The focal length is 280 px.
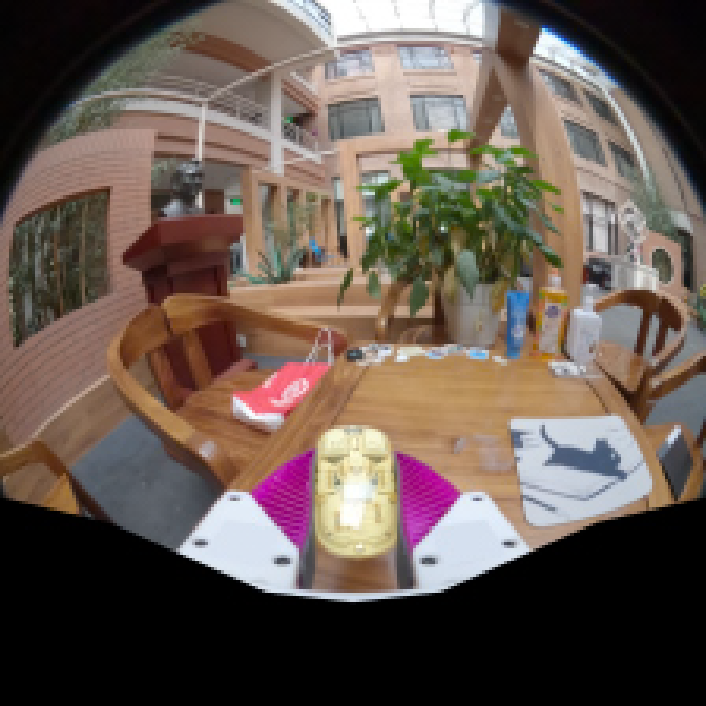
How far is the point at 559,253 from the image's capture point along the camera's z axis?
1.246m

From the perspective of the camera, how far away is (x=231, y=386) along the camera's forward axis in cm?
94.4

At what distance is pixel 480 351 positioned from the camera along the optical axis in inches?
25.26

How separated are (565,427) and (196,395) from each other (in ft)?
3.536

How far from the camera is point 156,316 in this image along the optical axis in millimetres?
749

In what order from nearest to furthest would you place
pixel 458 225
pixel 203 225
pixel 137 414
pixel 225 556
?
1. pixel 225 556
2. pixel 137 414
3. pixel 458 225
4. pixel 203 225

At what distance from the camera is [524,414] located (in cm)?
39.5

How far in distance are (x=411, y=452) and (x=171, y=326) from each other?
0.880 m

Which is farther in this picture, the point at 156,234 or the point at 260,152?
the point at 260,152

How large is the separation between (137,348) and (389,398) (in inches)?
30.83

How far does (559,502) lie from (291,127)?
8882mm

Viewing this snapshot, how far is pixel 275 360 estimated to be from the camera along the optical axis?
220.3 cm

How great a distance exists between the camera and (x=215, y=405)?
32.70 inches

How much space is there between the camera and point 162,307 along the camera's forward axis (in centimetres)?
77.7

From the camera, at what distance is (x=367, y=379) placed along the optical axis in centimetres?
56.1

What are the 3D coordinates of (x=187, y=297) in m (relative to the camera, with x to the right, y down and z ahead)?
(-0.617, -0.202, 0.879)

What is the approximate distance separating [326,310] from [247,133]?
5532mm

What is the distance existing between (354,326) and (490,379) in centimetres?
131.1

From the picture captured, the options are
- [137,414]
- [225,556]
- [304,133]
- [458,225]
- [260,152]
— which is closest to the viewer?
[225,556]

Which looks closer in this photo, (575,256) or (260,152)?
(575,256)

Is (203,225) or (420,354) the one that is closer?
(420,354)

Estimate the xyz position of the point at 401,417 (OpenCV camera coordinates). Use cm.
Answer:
(7.8, 10.6, 43.4)

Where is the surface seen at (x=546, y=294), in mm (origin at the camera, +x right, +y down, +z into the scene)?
(438, -130, 501)
